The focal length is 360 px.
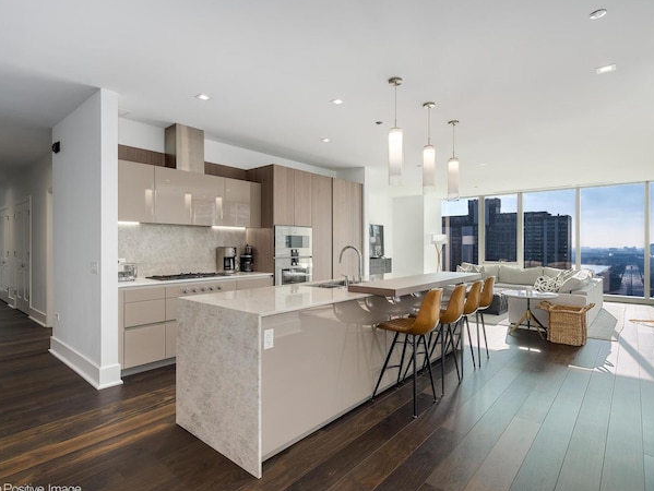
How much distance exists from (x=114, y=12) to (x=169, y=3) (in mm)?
378

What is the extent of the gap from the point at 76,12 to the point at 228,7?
94 cm

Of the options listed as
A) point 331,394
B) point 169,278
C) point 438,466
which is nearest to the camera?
point 438,466

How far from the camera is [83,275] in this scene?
3.62 meters

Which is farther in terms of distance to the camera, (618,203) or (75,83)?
(618,203)

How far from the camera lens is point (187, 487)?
1.91 metres

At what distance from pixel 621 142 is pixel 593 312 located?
8.90 feet

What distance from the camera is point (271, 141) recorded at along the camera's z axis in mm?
5069

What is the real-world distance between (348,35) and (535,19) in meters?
1.18

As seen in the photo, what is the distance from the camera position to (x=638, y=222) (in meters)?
8.16

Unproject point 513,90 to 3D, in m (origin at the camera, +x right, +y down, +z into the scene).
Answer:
(1.72, -1.43, 3.36)

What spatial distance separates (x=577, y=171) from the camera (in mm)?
6972

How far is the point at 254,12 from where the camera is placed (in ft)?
7.38

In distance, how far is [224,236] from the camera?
5.10 m

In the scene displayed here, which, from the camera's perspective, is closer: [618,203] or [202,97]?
[202,97]

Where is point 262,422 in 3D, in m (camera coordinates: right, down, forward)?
(-0.37, 1.01, 2.06)

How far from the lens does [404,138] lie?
4.82m

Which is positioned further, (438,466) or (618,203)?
(618,203)

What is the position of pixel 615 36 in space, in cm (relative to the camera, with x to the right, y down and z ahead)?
(196, -142, 248)

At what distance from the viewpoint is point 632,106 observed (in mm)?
3726

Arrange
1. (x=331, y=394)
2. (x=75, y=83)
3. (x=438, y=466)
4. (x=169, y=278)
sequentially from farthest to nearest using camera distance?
(x=169, y=278)
(x=75, y=83)
(x=331, y=394)
(x=438, y=466)

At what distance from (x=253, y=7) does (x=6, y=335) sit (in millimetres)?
5657

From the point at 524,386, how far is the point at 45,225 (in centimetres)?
690
